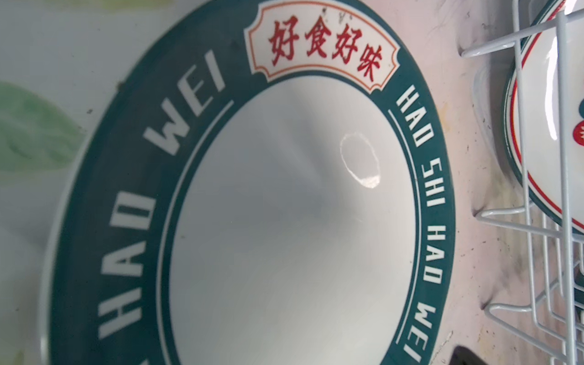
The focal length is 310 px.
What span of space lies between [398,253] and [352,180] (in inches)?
1.91

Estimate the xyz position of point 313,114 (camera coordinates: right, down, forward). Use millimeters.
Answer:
(9, -27, 133)

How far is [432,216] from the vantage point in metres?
0.171

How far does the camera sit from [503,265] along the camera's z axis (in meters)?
0.263

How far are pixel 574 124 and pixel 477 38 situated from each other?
8.8 centimetres

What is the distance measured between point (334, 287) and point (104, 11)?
140 mm

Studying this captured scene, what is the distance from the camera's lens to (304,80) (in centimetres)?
12.7

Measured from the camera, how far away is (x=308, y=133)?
0.439ft

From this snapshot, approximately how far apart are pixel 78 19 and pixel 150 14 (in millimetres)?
23

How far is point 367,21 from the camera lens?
0.428ft

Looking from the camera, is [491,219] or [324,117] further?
[491,219]

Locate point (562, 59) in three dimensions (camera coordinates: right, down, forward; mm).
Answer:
(151, -64, 170)

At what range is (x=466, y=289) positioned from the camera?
0.767 feet

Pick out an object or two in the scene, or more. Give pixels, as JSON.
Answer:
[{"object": "green-rimmed plate", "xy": [286, 216]}]

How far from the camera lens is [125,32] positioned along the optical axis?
0.111 meters

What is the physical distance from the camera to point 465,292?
9.18 inches

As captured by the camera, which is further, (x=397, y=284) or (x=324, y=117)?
(x=397, y=284)

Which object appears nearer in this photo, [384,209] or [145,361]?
[145,361]
